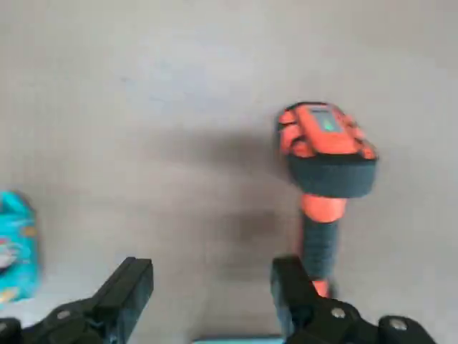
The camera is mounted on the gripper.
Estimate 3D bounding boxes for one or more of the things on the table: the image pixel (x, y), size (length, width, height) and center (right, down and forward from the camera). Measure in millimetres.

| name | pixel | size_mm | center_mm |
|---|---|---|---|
| orange black power drill | [331, 160] | [166, 63, 92] | [72, 25, 244] |

